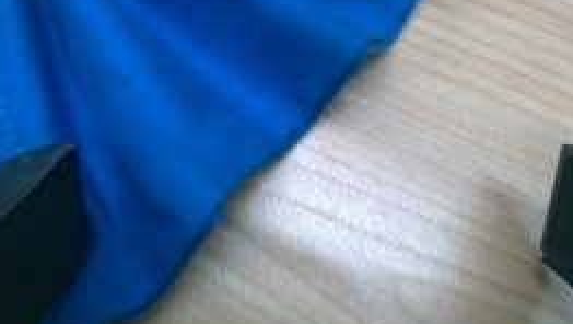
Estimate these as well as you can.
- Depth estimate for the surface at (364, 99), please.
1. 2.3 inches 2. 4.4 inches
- 2. 4.4 inches
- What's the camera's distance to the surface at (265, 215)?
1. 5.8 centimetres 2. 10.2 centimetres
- 2. 10.2 centimetres
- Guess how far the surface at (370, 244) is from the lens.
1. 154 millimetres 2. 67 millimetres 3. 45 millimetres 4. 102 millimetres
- 4. 102 millimetres
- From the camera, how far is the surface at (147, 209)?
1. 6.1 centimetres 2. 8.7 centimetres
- 2. 8.7 centimetres
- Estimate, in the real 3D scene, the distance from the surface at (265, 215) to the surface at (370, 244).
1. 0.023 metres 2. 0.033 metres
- 1. 0.023 metres
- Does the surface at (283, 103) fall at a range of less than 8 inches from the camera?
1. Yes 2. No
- 1. Yes
